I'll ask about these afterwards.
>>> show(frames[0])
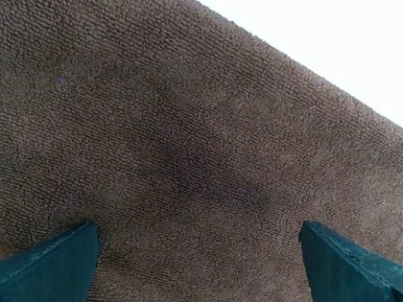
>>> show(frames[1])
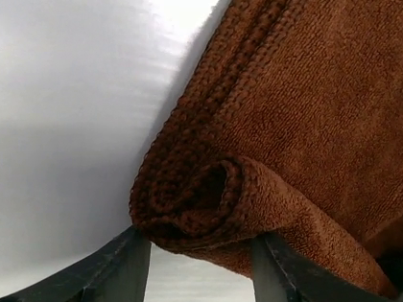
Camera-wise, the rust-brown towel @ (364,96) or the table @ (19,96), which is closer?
The table.

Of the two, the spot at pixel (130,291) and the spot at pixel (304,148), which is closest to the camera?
The spot at pixel (130,291).

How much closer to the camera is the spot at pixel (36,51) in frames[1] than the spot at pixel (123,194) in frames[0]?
2.9 cm.

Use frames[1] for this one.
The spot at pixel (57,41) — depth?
~11.4 cm.

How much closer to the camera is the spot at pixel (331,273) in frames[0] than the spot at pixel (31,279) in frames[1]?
2.9 cm.

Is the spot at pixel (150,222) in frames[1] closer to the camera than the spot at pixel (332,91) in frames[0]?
Yes.

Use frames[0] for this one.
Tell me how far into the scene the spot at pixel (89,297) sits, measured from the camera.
~14.6 cm.

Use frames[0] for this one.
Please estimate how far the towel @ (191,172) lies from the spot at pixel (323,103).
~5.8 cm.

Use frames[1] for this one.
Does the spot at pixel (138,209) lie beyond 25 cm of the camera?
No.

